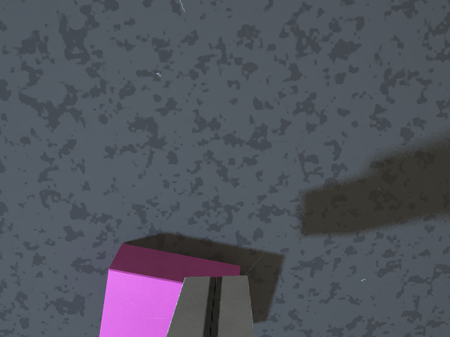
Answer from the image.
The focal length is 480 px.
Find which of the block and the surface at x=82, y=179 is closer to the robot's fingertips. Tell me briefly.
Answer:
The block.
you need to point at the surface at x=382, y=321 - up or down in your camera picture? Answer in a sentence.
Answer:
It's down.
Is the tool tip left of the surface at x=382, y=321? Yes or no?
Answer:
yes
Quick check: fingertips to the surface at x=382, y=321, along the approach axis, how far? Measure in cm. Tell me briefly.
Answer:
4.4cm more.
